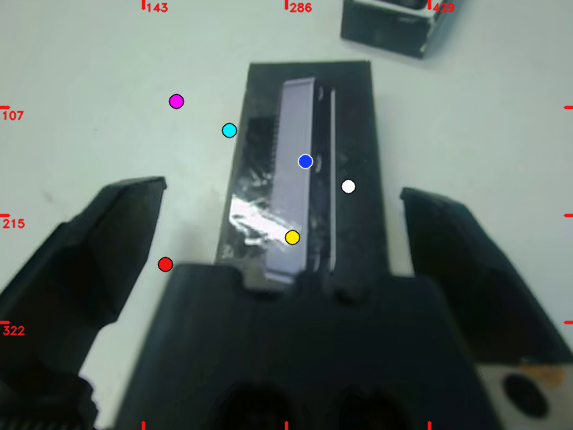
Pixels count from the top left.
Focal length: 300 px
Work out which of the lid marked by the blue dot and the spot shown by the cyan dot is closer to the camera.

The lid marked by the blue dot.

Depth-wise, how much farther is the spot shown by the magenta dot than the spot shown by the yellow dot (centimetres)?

7.0 centimeters.

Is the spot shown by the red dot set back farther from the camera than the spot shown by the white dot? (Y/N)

Y.

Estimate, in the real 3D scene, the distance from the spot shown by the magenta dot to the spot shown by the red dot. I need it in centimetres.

9.3 centimeters.

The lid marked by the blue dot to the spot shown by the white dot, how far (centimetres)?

1.8 centimeters.

